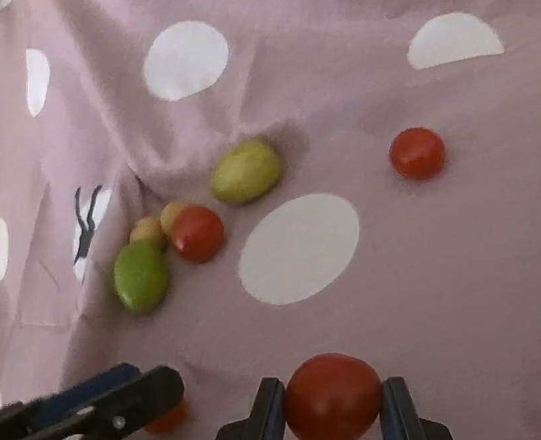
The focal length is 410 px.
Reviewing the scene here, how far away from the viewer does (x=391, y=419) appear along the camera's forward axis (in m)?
0.089

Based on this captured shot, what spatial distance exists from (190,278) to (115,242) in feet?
0.190

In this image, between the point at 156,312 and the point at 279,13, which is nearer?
the point at 156,312

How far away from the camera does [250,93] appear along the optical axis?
0.891 ft

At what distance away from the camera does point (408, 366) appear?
0.477 feet

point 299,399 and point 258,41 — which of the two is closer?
point 299,399

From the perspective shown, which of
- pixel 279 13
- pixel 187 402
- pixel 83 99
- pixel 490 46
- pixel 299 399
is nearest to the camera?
pixel 299 399

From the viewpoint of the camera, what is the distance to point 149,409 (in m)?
0.142

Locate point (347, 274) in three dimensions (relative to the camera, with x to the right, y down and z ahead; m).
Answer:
(0.036, 0.025, 0.189)

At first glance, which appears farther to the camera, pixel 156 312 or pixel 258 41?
pixel 258 41

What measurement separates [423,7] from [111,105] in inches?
9.22

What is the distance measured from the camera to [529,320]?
0.128m

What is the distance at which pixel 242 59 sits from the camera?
0.290 meters

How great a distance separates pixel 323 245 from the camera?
0.682ft

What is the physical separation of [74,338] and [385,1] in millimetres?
291

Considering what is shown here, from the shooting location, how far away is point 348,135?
0.785 feet

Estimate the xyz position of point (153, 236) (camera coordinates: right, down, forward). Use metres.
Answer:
(-0.075, 0.009, 0.256)

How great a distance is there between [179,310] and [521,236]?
180 millimetres

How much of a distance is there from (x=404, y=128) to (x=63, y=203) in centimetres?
28.1

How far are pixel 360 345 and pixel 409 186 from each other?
89mm

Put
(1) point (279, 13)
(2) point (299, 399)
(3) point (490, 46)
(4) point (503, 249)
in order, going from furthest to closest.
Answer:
(1) point (279, 13) > (3) point (490, 46) > (4) point (503, 249) > (2) point (299, 399)

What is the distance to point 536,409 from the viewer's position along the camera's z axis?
4.22 inches

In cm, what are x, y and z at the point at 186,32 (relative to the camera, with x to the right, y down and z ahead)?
(-7.0, -14.9, 29.9)
